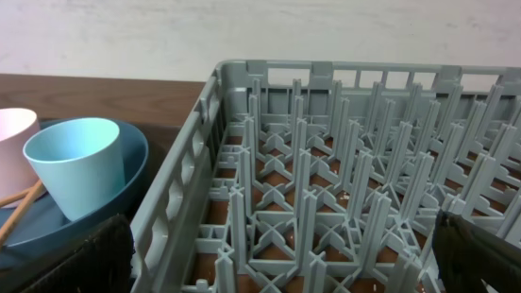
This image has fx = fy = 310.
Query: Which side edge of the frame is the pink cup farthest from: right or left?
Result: right
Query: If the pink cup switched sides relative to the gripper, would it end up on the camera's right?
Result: yes
